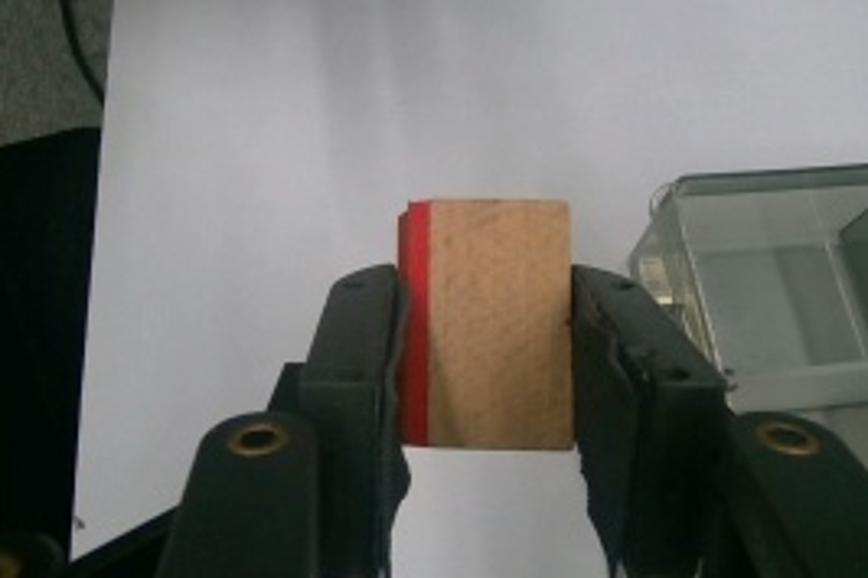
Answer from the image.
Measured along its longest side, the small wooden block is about 2.9 centimetres.
